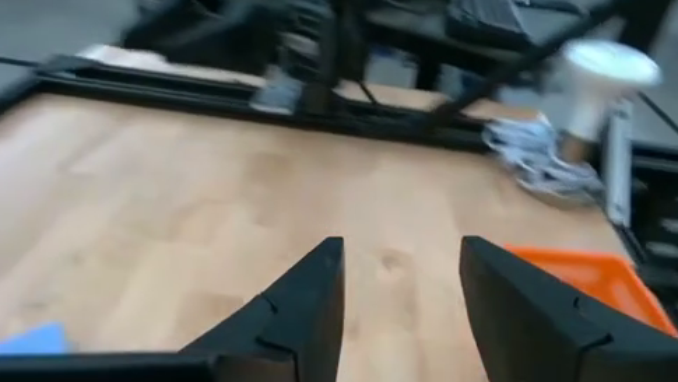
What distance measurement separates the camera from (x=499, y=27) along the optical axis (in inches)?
28.76

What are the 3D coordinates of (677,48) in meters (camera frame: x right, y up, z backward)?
(3.373, 1.420, -4.274)

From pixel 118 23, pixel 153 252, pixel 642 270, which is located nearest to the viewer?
pixel 153 252

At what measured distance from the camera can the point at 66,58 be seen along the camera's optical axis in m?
0.646

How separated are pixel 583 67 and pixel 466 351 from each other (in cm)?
30.9

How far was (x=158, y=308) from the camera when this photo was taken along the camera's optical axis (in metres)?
0.357

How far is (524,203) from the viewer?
0.516 metres

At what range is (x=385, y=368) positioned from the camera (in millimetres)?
333

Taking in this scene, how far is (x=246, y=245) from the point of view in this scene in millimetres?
419

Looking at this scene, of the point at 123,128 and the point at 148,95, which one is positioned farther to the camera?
the point at 148,95

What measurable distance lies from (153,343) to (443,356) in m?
0.214

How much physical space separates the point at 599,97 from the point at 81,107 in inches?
24.25

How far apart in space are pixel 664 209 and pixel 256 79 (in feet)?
2.002

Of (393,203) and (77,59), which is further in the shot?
(77,59)

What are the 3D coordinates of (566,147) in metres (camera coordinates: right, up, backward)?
(0.267, 0.051, -0.516)

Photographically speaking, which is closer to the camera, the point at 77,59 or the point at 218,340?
the point at 218,340

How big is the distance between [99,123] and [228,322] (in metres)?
0.570

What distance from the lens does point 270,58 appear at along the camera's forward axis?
34.4cm

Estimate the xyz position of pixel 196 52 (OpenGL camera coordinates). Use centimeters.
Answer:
(-9.6, 9.4, -30.6)

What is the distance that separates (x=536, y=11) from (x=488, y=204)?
2.319 feet

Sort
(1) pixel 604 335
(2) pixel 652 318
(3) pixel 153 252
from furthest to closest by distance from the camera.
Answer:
(3) pixel 153 252
(2) pixel 652 318
(1) pixel 604 335

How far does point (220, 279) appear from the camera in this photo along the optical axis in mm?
385

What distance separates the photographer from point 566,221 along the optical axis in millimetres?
494
